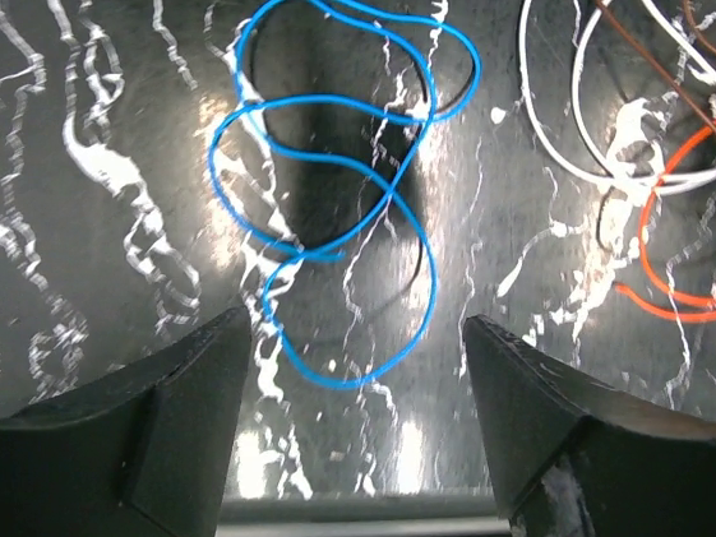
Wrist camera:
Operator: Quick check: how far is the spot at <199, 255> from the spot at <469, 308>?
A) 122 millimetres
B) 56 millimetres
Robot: A
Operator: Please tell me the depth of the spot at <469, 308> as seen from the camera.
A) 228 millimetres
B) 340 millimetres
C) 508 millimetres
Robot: A
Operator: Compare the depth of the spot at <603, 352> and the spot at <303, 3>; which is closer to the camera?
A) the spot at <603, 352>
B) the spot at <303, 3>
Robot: B
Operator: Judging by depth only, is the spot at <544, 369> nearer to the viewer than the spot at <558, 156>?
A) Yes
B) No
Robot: A
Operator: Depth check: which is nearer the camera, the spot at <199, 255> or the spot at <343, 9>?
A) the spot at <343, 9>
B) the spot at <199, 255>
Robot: A
